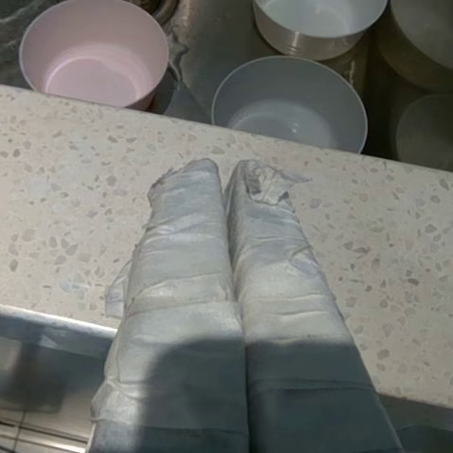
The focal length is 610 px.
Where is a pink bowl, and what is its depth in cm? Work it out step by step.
Location: (94, 45)
Edges: (24, 35), (167, 62)
Size in pixels = sqrt((167 - 24)**2 + (62 - 35)**2) = 146 px
Real size ~ 13.3 cm
Depth = focal length * real size / size in pixels = 610 * 13.3 / 146 = 55.6 cm
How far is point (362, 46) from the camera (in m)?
0.574
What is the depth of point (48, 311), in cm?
19.4
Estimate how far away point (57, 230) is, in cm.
20.8
